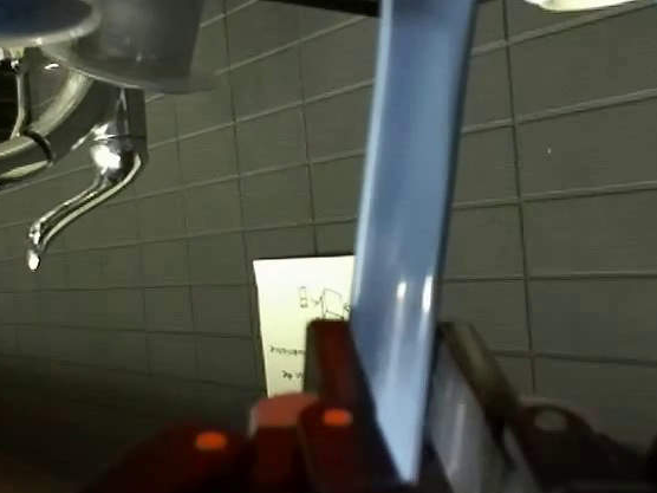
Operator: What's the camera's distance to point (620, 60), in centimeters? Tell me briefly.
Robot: Looks like 48.4 cm.
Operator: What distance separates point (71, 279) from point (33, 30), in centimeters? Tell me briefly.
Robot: Around 77.7 cm.
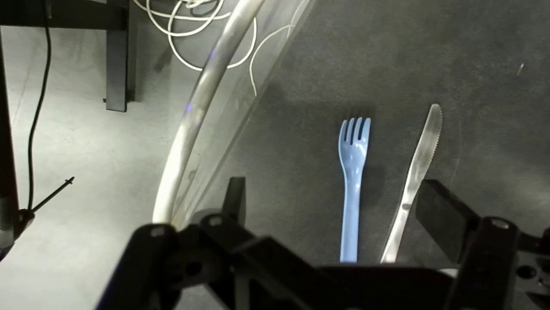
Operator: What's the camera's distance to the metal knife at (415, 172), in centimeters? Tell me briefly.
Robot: Looks like 30.6 cm.
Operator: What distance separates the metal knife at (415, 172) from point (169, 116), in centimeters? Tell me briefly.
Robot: Around 112.0 cm.
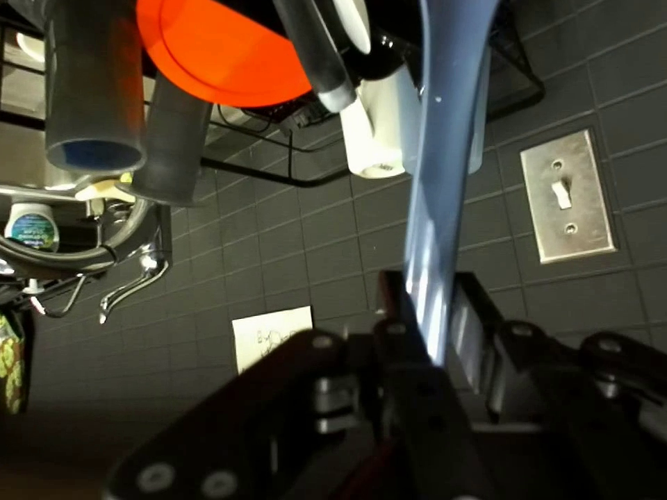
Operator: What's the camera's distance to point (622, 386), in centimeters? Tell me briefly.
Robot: Looks like 10.9 cm.
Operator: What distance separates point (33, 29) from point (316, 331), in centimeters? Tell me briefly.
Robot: Around 38.6 cm.
